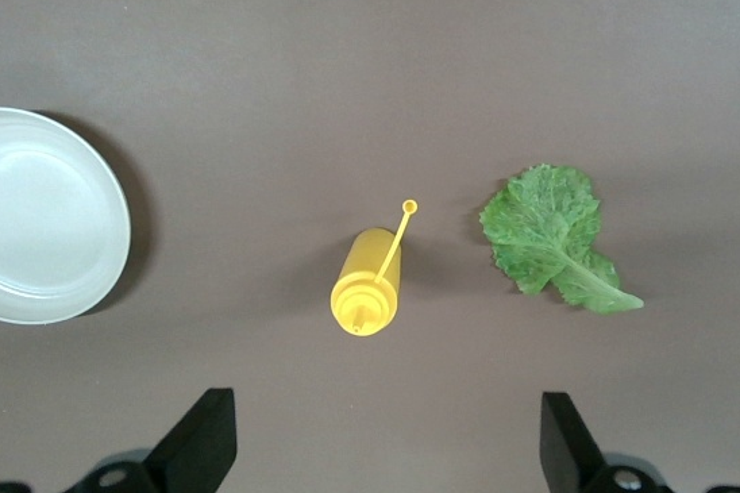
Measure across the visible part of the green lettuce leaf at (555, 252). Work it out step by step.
True span ~ 13.7 cm
Edge pixels: (522, 174), (578, 305)
Span in pixels = sqrt((578 - 522)**2 + (305 - 174)**2) = 142 px
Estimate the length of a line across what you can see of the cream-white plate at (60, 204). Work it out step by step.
True span ~ 18.2 cm
Edge pixels: (61, 124), (61, 319)
Span in pixels = 319 - 124 = 195 px
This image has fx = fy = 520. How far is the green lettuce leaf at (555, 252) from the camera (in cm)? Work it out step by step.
Depth = focal length * true span / span in pixels = 520 * 13.7 / 142 = 50.2 cm
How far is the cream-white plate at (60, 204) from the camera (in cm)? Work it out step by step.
Depth = focal length * true span / span in pixels = 520 * 18.2 / 195 = 48.5 cm
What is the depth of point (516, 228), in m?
0.49
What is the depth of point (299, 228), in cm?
50.1
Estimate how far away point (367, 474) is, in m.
0.56
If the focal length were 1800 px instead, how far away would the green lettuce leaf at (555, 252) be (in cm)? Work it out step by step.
Depth = focal length * true span / span in pixels = 1800 * 13.7 / 142 = 173.7 cm
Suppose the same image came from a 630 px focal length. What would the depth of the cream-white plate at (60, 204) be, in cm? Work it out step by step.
Depth = focal length * true span / span in pixels = 630 * 18.2 / 195 = 58.8 cm
